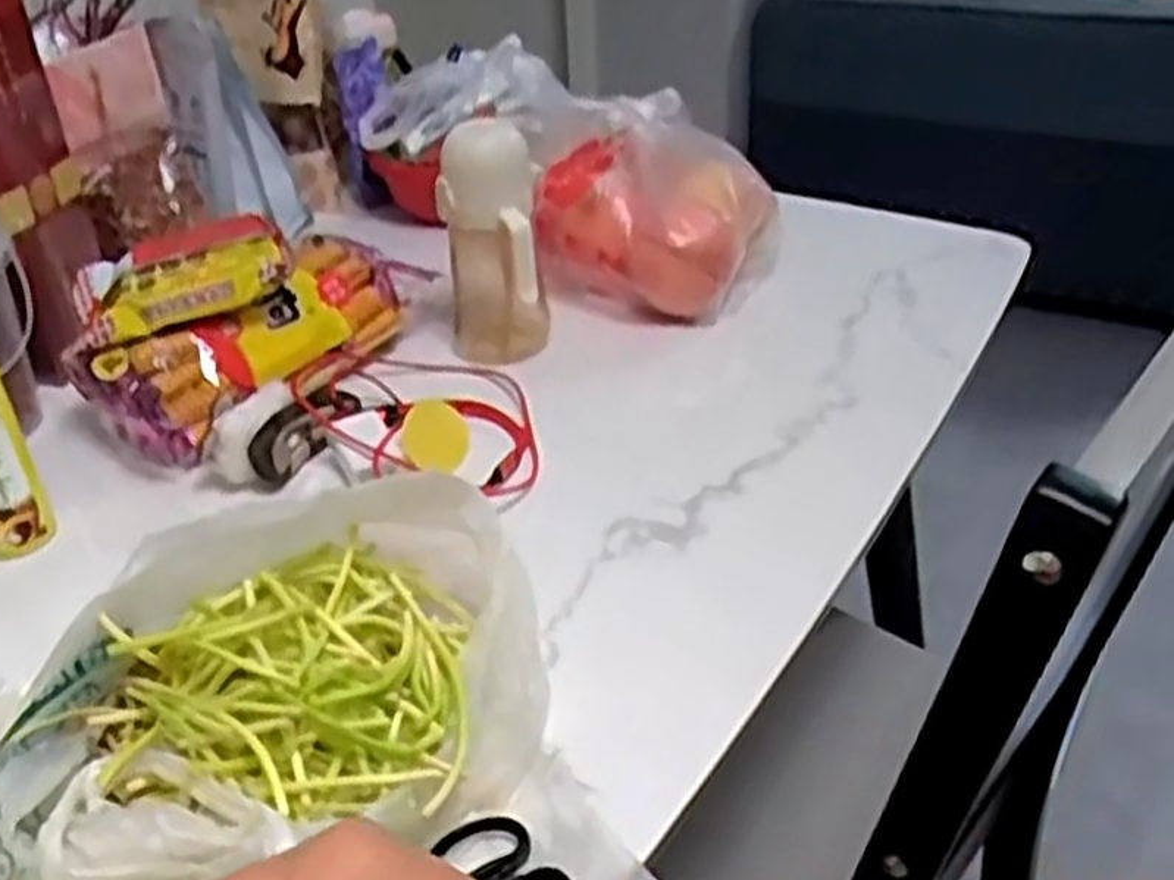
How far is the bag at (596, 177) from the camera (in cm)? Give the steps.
Edges: (431, 62), (747, 273)
Physical size ≈ 32.1 cm
Size in pixels = √((747 − 431)² + (273 − 62)²) = 380 px
Focal length ≈ 1160 px
Depth = focal length × physical size ÷ size in pixels = 1160 × 32.1 ÷ 380 = 98.0 cm
